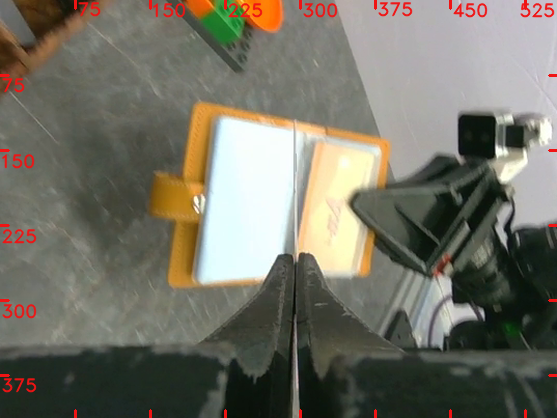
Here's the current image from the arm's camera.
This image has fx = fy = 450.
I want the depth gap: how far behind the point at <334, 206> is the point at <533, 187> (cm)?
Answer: It's 35.9 cm deeper.
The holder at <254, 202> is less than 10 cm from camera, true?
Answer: No
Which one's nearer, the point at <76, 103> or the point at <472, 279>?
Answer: The point at <76, 103>, I think.
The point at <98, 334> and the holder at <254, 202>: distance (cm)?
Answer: Straight line: 11.3 cm.
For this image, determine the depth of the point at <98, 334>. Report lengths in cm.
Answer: Approximately 25.4 cm.
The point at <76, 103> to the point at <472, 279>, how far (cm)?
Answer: About 32.6 cm, straight-line.
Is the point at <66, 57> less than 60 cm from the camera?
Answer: Yes
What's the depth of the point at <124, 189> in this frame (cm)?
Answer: 28.8 cm.
